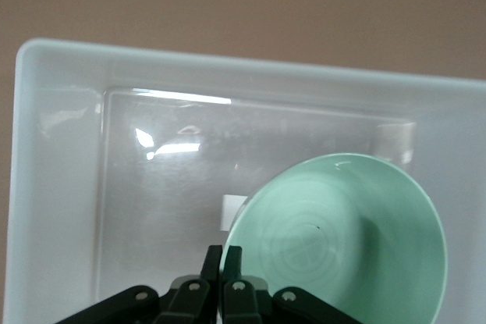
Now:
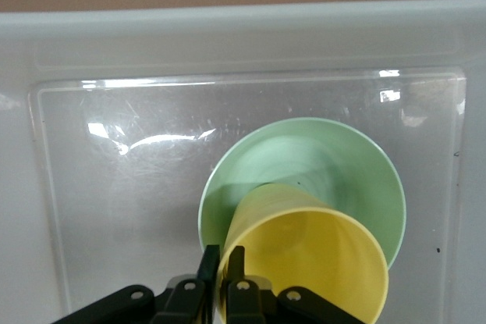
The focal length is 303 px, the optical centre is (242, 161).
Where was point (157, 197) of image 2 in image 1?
[179, 181]
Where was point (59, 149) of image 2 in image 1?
[115, 136]
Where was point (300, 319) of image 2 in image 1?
on the gripper
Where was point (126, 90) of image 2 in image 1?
[171, 100]
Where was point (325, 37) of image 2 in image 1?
[308, 82]
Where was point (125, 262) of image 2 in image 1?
[147, 228]
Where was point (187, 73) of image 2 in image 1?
[215, 95]
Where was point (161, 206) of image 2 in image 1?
[181, 188]
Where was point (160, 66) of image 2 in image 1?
[199, 87]
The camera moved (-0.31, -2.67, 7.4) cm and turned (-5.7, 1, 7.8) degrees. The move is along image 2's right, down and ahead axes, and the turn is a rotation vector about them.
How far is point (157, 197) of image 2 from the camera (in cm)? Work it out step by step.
Match in image 1: (179, 181)
Lens distortion: small
Without the rotation = (179, 181) rotated by (5.7, -1, -7.8) degrees = (175, 160)
Disparity in y = 160 - 197 = -37 px
Pixels from centre = 160 - 161 = -1 px
Depth = (focal length * move down - pixels from centre * move ahead) / disparity = (303 * (-2.67) - (-1) * 7.4) / (-37) = (-809.01 - (-7.4)) / (-37) = -801.61 / (-37) = 21.7 cm
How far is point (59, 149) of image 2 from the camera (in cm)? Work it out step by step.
Match in image 1: (115, 136)
Lens distortion: small
Without the rotation = (115, 136) rotated by (5.7, -1, -7.8) degrees = (103, 123)
Disparity in x = 103 - 59 = 44 px
Pixels from centre = 103 - 242 = -139 px
Depth = (focal length * move right - pixels from centre * move ahead) / disparity = (303 * (-0.31) - (-139) * 7.4) / 44 = (-93.93 - (-1028.6)) / 44 = 934.67 / 44 = 21.2 cm
